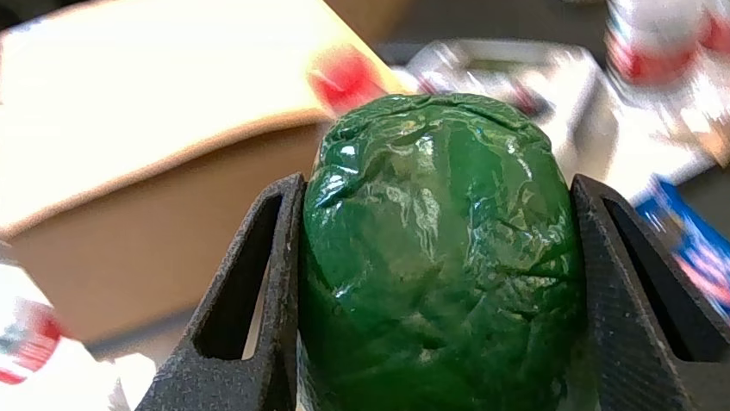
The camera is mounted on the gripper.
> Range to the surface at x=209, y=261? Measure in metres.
0.401 metres
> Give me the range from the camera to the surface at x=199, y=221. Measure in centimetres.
38.0 centimetres
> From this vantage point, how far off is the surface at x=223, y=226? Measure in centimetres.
38.7 centimetres
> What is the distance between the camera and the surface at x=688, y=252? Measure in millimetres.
345 millimetres
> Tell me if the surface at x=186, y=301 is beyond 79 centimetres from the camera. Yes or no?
no
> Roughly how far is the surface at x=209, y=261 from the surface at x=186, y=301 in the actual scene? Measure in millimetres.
43 millimetres
